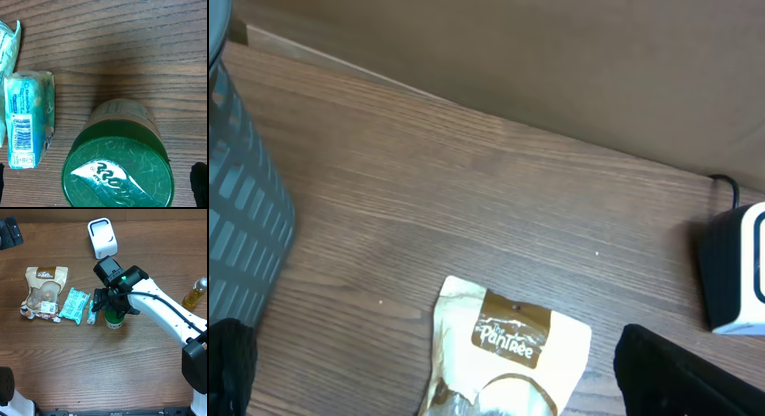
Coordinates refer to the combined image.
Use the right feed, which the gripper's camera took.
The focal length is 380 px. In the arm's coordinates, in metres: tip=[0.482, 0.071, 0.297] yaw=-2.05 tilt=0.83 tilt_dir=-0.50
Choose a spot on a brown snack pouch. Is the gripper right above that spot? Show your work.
Brown snack pouch: at (506, 358)
Where the gripper would land: (419, 353)
Offset right in the picture ≈ 0.080 m
Offset up in the picture ≈ -0.005 m
Picture right, in the arm's axes = (cos(yaw), sin(yaw)) = (cos(-2.05), sin(-2.05)) = (-0.461, -0.887)
Picture up, in the arm's axes = (-sin(yaw), cos(yaw)) = (0.887, -0.461)
Move = offset right × picture right + offset up × picture up = 0.080 × (-0.461, -0.887) + (-0.005) × (0.887, -0.461) = (-0.041, -0.069) m
Goal = tip + move = (0.482, 0.071) + (-0.041, -0.069) = (0.441, 0.002) m
Distance to move = √((-0.041)² + (-0.069)²) = 0.080 m
Lined up (within 0.02 m)? 0.080 ≥ 0.02, so no
